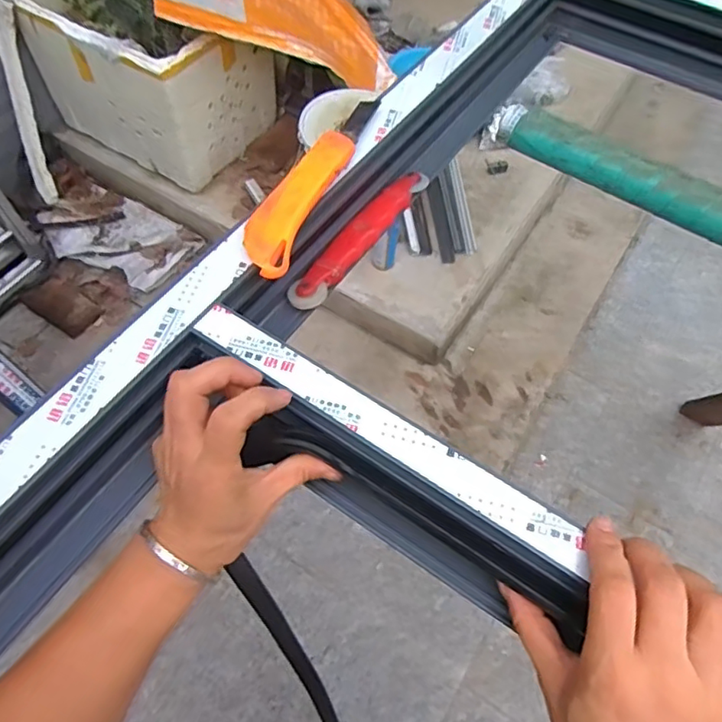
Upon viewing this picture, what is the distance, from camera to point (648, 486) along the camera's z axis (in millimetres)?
1530

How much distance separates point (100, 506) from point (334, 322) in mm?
1352

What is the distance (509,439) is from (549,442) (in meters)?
0.143

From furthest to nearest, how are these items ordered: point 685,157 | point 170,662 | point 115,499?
point 685,157 > point 170,662 > point 115,499

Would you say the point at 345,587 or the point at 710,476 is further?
the point at 710,476

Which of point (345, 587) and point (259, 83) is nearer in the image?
point (345, 587)

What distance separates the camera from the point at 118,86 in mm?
1628

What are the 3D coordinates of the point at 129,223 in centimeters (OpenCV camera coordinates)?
(-74.5, -44.2, 187.0)

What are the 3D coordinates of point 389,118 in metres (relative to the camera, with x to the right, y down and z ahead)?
(0.025, -0.215, 0.513)

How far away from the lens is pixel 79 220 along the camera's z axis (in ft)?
6.130

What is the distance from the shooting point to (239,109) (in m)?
1.787

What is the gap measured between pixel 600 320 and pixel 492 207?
500 mm

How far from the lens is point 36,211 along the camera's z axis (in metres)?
1.785

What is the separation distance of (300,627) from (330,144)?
3.943ft

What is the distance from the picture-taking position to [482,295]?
1.835m

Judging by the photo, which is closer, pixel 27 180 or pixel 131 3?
pixel 131 3

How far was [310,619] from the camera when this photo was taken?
4.472 ft

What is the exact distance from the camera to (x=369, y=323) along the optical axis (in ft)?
5.552

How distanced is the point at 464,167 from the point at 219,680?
1.663 metres

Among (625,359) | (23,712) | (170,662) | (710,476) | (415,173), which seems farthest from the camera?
(625,359)

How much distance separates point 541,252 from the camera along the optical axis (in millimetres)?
1959

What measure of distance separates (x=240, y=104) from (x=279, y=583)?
54.58 inches

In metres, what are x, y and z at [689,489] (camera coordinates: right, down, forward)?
(0.902, 0.354, 1.595)
